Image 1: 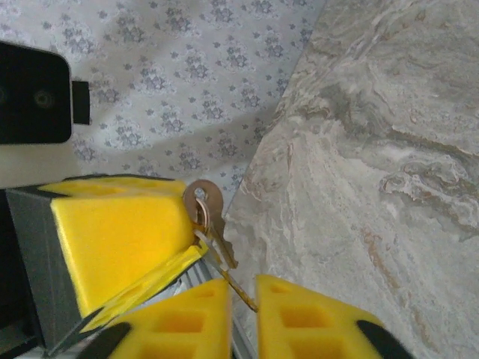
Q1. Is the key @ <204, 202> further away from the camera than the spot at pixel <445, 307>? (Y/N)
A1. N

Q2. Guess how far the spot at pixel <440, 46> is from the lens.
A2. 31.4 cm

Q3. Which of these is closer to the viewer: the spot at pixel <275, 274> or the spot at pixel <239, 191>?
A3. the spot at pixel <275, 274>

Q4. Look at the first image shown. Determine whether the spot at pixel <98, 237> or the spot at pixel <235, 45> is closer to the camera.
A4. the spot at pixel <98, 237>

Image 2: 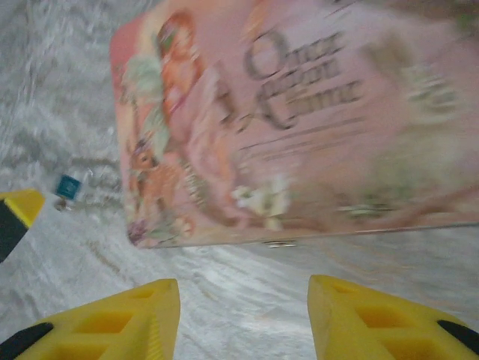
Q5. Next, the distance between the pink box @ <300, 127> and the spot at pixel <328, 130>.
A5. 1.6 cm

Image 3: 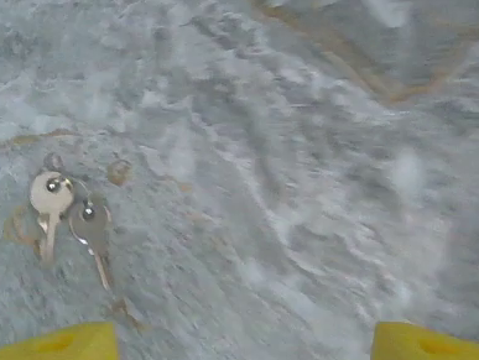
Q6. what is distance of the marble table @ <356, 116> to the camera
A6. 18.7 cm

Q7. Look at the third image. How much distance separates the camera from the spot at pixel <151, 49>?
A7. 16.8 cm

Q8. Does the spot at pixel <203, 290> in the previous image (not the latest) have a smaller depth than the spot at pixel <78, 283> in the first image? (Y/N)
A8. N

